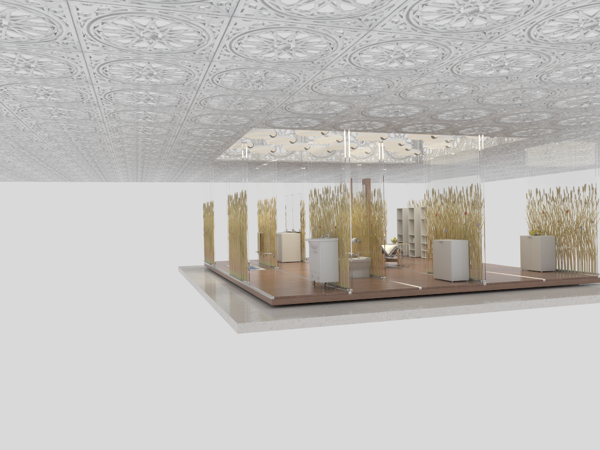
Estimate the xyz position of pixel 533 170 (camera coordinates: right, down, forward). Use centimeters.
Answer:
(499, -117, 1111)

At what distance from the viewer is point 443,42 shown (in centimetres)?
495

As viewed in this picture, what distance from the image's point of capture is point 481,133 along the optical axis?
8.93m

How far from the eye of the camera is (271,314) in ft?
23.7

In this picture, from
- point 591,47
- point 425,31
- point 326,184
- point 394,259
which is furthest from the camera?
point 394,259

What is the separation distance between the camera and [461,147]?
938 centimetres

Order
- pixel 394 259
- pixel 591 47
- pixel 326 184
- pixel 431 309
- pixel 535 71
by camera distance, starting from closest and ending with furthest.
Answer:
pixel 591 47 → pixel 535 71 → pixel 431 309 → pixel 326 184 → pixel 394 259

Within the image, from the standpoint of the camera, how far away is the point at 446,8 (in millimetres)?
4152

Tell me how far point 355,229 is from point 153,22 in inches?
282

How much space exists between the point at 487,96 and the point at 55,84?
5.58m

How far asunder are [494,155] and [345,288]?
310 inches

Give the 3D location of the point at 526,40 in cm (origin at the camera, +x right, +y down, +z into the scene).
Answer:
(215, -175, 493)

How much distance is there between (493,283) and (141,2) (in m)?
7.28

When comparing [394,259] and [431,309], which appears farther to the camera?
[394,259]

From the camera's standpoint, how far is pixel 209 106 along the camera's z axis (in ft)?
24.4

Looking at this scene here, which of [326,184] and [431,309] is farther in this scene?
[326,184]

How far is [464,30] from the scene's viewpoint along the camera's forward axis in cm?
464

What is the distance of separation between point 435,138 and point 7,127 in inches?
351

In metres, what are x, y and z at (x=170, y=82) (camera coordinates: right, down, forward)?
(-1.53, -1.69, 6.17)

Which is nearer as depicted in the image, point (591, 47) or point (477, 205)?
point (591, 47)

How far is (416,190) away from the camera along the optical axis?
1576cm

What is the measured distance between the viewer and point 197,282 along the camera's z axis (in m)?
11.3

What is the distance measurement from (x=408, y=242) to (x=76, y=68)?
475 inches
